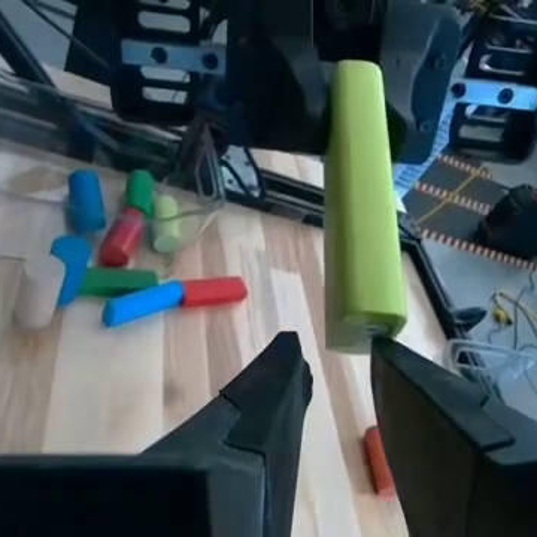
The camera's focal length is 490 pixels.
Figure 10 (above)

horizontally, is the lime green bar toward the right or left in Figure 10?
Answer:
right
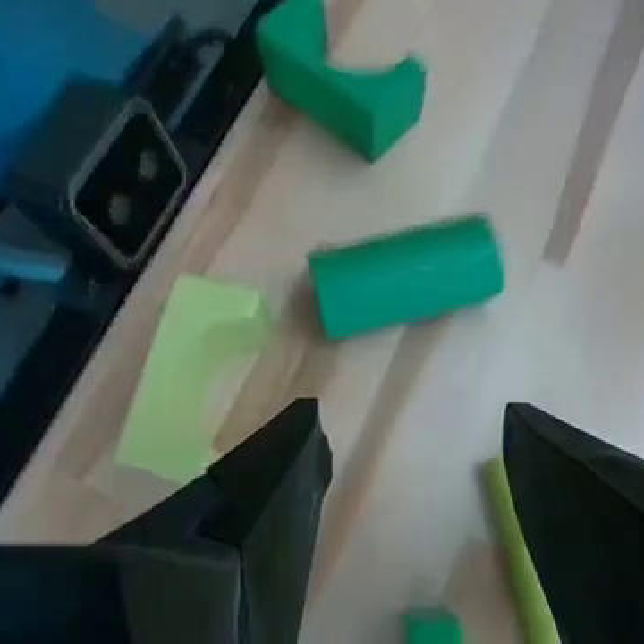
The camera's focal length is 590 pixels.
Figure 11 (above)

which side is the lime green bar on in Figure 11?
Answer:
left
